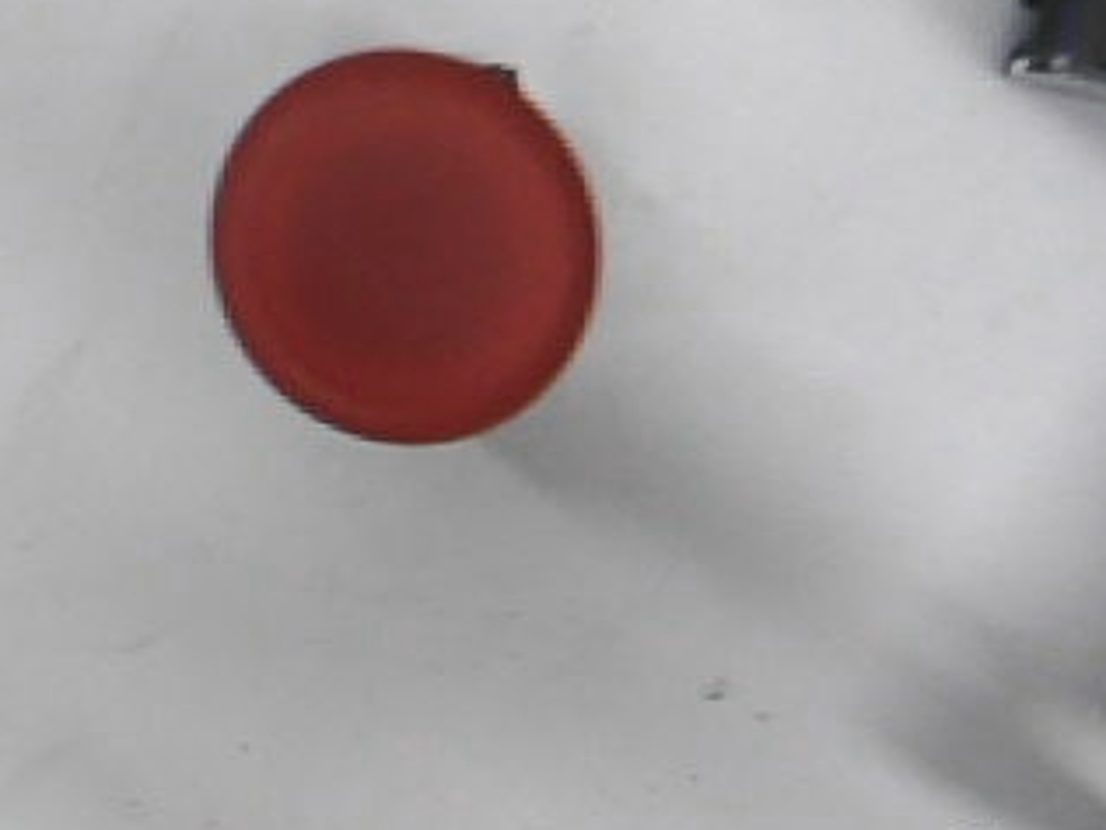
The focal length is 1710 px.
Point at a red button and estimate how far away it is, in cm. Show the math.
Position in the image: (407, 222)
Edges: (406, 50), (406, 439)
Apparent span = 439 - 50 = 389 px
True span ≈ 3.7 cm
Distance from the camera = focal length × true span / apparent span = 1710 × 3.7 / 389 = 16.3 cm
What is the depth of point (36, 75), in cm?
23.3
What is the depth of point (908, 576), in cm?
25.5
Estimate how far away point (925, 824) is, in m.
0.27
